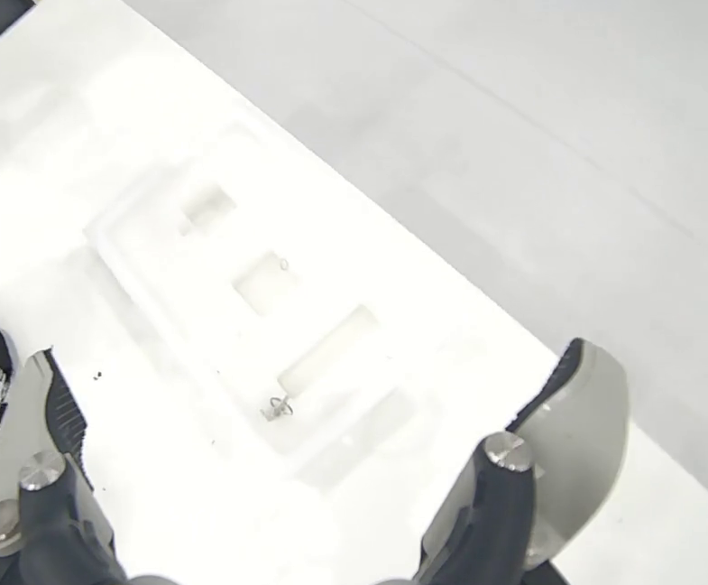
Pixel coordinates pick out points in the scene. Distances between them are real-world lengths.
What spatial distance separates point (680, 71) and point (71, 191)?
1.45 meters

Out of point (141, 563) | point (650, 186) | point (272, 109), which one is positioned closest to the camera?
point (141, 563)

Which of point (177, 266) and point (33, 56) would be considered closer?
point (177, 266)

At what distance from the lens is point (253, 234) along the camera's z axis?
1.280 feet

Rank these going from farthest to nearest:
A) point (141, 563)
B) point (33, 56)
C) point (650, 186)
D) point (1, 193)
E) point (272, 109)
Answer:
1. point (272, 109)
2. point (650, 186)
3. point (33, 56)
4. point (1, 193)
5. point (141, 563)

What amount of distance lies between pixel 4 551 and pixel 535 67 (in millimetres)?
1421

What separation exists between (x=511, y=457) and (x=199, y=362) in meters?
0.35

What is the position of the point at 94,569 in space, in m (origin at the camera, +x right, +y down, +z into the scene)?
(-0.042, 0.044, 0.060)

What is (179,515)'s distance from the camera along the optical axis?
0.35 m

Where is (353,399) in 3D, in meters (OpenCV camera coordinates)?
(-0.003, 0.085, 0.343)

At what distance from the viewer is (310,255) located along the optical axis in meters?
0.38

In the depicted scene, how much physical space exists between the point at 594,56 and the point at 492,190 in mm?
491

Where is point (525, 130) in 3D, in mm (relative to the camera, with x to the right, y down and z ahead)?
(423, -408, 1157)

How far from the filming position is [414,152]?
45.31 inches

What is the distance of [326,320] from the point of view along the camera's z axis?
14.47 inches

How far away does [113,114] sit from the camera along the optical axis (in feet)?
1.51

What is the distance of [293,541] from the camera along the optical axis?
0.34m

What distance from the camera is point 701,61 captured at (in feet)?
3.95

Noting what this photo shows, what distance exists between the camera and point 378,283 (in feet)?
1.23

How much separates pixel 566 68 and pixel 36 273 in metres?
1.32

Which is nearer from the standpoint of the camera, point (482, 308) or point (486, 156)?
point (482, 308)

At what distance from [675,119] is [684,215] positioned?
0.867 ft

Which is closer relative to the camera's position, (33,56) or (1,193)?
(1,193)
